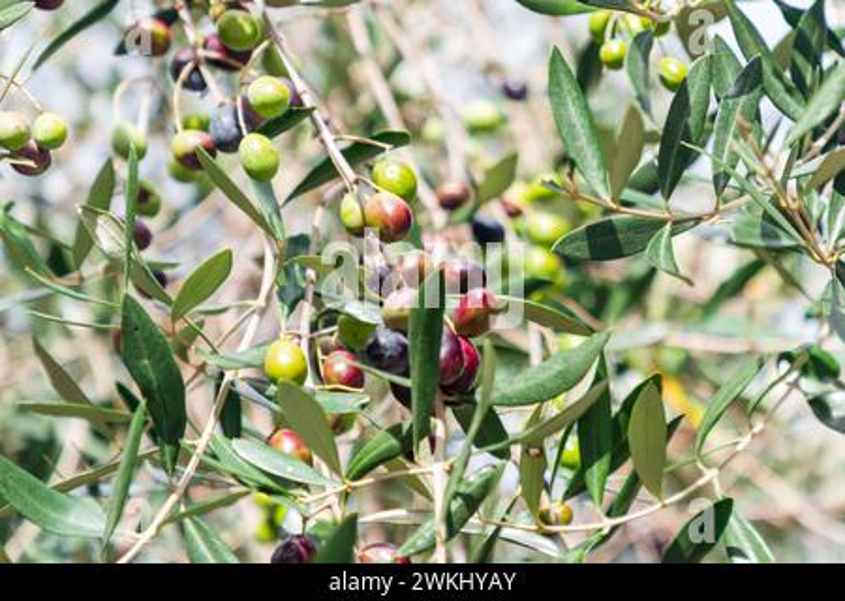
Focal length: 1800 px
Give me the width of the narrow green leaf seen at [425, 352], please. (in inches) 0.4 inches.
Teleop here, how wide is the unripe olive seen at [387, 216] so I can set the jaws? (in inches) 0.6 inches.
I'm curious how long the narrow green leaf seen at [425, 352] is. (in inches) 2.2 inches.
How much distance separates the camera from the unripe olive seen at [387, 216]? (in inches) 25.0 inches.
